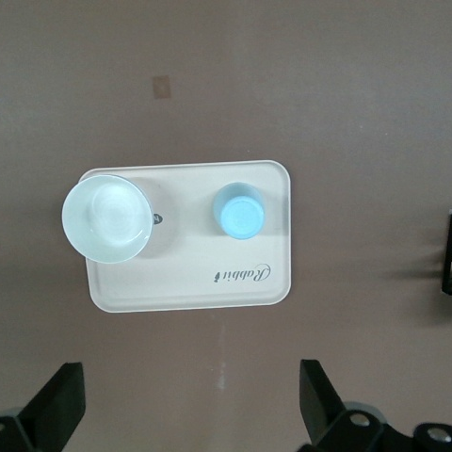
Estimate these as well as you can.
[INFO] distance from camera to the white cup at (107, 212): 20.4 inches
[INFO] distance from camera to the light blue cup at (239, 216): 17.8 inches
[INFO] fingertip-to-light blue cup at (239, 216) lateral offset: 1.5 inches right
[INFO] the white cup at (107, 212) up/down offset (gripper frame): 2.2 inches up
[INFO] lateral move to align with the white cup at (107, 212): 5.7 inches left
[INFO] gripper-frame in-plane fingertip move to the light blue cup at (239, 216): 1.5 inches right, 2.1 inches up
